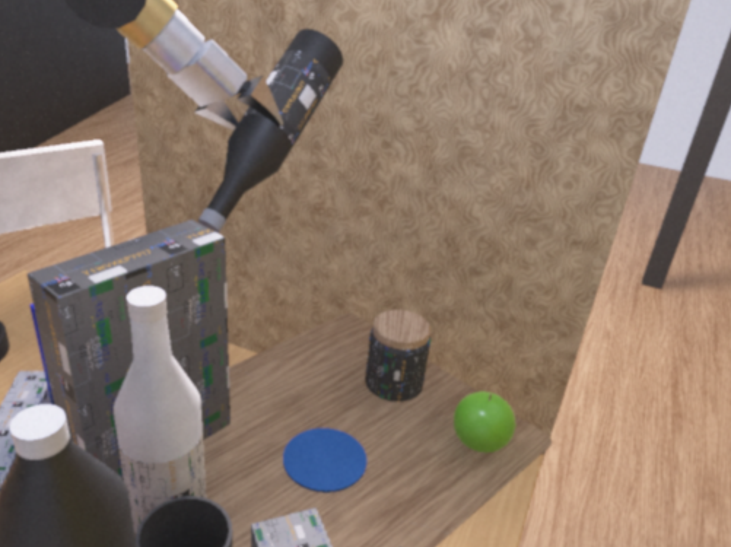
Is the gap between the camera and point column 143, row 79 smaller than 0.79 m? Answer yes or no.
no

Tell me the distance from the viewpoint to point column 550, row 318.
roughly 1.103 m

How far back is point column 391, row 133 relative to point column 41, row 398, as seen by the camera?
roughly 0.297 m

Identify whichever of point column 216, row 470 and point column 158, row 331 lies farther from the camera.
point column 216, row 470

